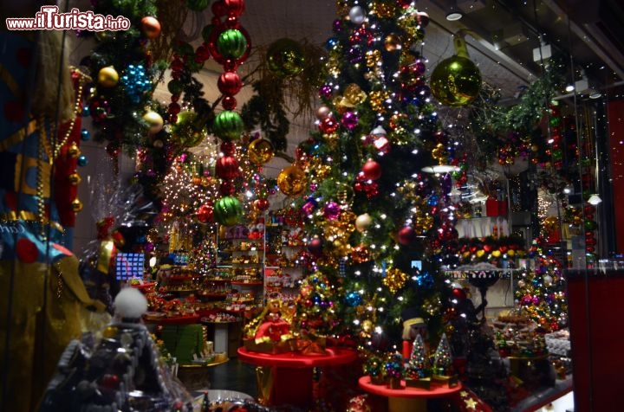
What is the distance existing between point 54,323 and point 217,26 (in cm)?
158

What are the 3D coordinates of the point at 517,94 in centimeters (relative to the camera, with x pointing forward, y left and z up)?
(521, -223, 121)

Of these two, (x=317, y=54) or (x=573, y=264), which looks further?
(x=317, y=54)

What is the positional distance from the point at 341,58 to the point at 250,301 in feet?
16.9

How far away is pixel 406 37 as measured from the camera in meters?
3.70

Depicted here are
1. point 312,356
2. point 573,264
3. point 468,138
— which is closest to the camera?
point 573,264

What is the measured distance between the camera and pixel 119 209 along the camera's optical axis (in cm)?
158

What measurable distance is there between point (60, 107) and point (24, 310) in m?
0.47

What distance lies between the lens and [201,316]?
23.1ft

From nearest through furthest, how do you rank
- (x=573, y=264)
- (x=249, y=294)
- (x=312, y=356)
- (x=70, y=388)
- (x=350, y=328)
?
(x=70, y=388)
(x=573, y=264)
(x=312, y=356)
(x=350, y=328)
(x=249, y=294)

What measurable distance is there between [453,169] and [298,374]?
6.56 ft

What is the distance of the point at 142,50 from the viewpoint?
6.39 feet

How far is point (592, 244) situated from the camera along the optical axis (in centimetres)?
339

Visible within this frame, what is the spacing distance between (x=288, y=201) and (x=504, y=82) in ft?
12.9

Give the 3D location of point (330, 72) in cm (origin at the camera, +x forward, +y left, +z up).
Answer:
(385, -15, 107)

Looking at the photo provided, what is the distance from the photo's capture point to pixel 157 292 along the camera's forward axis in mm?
7090

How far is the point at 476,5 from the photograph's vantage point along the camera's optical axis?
3662 millimetres

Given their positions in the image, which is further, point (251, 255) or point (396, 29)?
point (251, 255)

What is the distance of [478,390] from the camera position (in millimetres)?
3516

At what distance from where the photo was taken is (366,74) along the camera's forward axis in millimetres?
3697

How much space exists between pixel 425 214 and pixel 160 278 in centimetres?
545

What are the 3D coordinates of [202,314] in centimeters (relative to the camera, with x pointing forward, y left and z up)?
(711, 162, -161)

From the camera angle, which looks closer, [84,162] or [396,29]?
[84,162]
